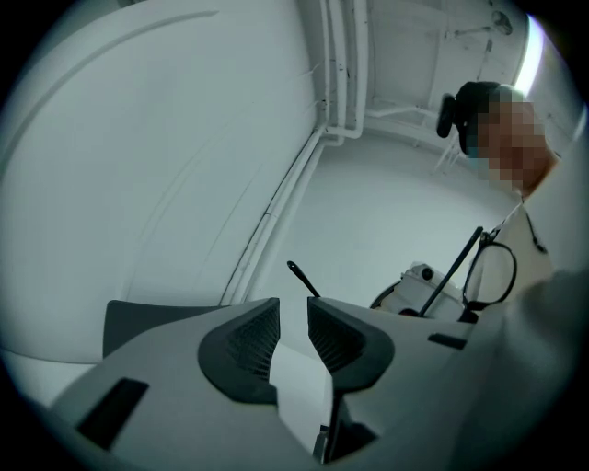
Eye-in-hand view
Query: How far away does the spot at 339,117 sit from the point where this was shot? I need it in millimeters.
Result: 1121 millimeters
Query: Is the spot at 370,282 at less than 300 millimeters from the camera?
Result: no
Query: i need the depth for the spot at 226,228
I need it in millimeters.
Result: 618 millimeters
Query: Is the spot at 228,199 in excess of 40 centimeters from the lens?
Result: yes
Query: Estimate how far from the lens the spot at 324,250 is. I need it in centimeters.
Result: 97.3 centimeters
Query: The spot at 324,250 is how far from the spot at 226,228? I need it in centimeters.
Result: 65.7 centimeters
